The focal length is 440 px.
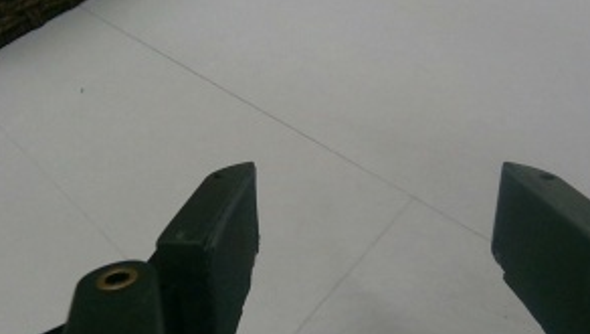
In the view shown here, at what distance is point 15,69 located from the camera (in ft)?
0.951

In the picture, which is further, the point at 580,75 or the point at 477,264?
the point at 580,75

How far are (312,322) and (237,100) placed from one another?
0.127 meters

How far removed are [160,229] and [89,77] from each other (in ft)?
0.427

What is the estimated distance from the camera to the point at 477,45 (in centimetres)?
22.8

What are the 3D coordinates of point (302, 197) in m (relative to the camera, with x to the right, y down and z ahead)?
(0.003, 0.013, 0.187)

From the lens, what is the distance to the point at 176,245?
73mm

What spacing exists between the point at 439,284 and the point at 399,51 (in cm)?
13.5

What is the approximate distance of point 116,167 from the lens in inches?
8.65

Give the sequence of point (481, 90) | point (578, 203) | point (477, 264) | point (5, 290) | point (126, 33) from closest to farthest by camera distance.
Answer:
point (578, 203) < point (477, 264) < point (5, 290) < point (481, 90) < point (126, 33)

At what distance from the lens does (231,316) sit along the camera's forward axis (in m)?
0.083

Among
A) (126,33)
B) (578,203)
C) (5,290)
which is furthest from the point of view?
(126,33)

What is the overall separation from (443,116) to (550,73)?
0.198ft

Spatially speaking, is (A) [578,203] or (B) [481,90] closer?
(A) [578,203]

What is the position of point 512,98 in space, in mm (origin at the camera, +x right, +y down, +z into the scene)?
(103, -33, 200)

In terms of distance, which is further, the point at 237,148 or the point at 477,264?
the point at 237,148

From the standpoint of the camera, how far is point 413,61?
229 millimetres

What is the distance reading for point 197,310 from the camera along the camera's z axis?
0.074m

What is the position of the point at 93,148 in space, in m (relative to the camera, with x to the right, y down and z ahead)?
(-0.101, -0.009, 0.231)

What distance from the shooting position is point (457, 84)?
0.212 meters

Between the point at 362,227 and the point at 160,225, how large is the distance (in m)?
0.086

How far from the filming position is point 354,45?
0.807ft

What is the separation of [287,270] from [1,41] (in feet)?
0.868
